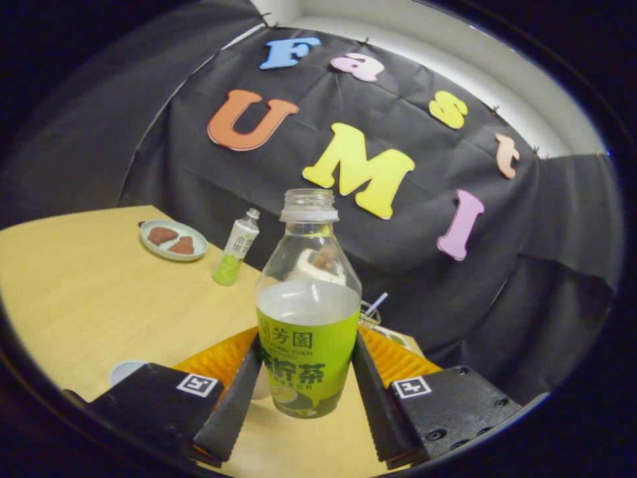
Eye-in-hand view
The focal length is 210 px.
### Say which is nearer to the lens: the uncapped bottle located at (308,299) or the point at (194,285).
The uncapped bottle located at (308,299).

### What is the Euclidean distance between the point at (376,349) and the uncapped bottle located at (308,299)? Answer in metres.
Approx. 0.056 metres.

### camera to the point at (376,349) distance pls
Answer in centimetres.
Approx. 10.5 centimetres.

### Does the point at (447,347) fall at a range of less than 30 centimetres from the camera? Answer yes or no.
No.

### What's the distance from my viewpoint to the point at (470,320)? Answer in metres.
Approx. 0.723 metres.

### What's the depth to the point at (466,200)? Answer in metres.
Approx. 0.692 metres.

